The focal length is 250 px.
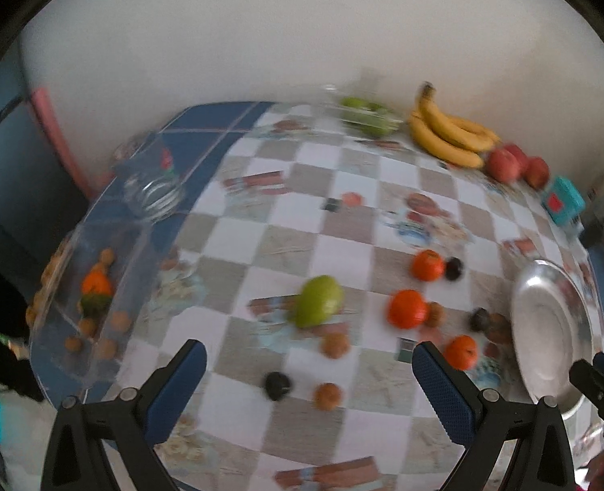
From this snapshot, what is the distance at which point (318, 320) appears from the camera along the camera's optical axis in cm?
21.8

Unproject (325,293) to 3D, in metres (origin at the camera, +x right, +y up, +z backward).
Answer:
(0.021, -0.043, -0.221)

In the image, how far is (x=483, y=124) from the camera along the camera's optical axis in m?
0.415

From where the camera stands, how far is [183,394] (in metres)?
0.075

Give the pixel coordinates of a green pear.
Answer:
(316, 301)

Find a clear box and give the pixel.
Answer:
[82, 303]

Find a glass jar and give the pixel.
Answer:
(153, 190)

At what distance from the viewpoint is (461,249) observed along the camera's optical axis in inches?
11.33

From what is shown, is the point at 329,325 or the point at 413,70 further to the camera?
the point at 413,70

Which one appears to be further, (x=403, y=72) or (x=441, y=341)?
(x=403, y=72)

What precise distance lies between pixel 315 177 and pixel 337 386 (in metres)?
0.282

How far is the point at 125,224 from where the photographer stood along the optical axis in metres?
0.236

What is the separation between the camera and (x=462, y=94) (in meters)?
0.389

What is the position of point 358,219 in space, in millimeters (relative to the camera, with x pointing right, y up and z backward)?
(73, 35, -316)

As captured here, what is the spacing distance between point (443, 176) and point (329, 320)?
0.319 meters

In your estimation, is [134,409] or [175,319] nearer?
[134,409]

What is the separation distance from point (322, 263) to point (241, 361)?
0.449 ft

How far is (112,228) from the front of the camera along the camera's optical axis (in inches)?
9.78

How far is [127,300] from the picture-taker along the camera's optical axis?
0.220 m

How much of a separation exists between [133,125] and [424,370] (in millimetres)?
976
